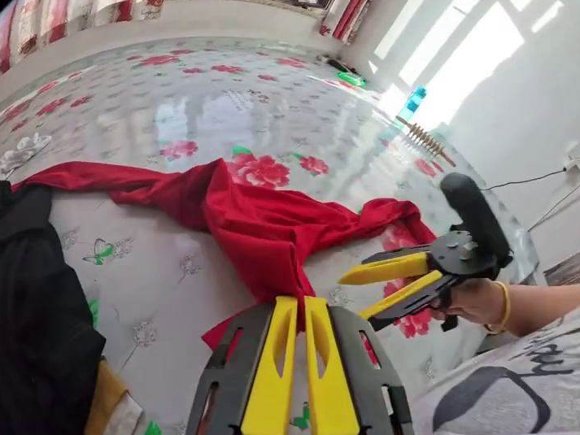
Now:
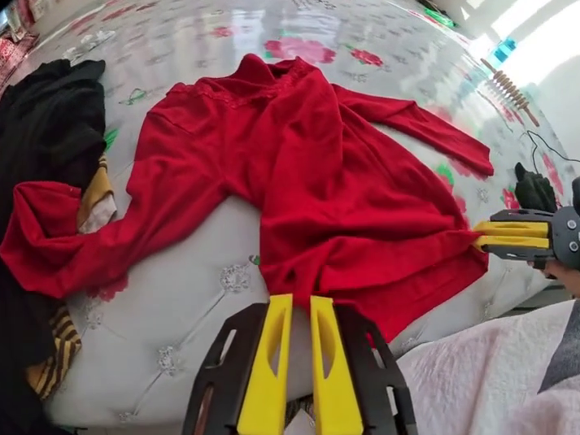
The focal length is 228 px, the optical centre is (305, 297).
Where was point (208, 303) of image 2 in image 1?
out of view
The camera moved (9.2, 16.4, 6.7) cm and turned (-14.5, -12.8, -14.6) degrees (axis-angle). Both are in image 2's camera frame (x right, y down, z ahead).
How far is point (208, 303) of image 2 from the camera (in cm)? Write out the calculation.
Same point in image 1: out of view, so can't triangulate
Depth by eye ≈ 28.9 cm
